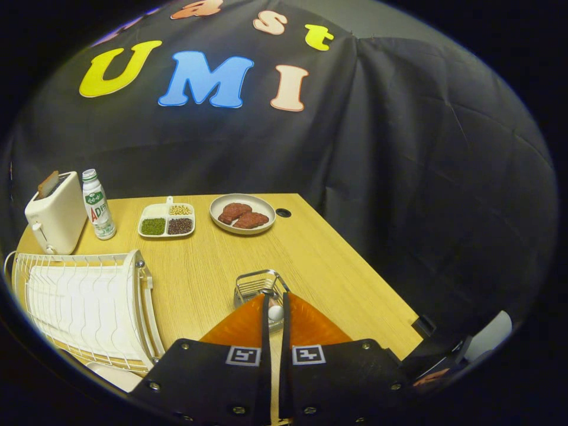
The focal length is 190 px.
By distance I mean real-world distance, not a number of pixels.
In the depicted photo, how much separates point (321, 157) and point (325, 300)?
0.83 metres

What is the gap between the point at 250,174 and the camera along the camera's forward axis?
33.56 inches

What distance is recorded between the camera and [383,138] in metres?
0.79

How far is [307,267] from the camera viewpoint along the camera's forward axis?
435 millimetres

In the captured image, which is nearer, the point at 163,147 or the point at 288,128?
the point at 163,147

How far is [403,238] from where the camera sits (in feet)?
2.51

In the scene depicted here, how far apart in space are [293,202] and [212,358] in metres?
0.69

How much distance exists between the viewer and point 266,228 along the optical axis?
507 mm

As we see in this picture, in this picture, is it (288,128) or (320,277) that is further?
(288,128)

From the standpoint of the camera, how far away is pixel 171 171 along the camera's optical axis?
66.5 cm

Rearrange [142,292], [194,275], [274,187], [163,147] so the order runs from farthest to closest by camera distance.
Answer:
[274,187] → [163,147] → [194,275] → [142,292]

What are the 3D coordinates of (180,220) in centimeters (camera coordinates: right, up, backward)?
(-27.4, -2.0, -46.4)

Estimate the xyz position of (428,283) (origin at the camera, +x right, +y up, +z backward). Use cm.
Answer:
(66.2, -35.2, -63.9)

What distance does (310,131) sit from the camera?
2.848 feet

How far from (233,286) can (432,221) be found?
2.588 ft

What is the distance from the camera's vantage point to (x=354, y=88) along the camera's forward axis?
788 mm

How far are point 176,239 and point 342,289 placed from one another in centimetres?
40.9

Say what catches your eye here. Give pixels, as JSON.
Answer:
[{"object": "wire basket", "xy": [257, 286]}, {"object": "dish rack", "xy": [84, 305]}]
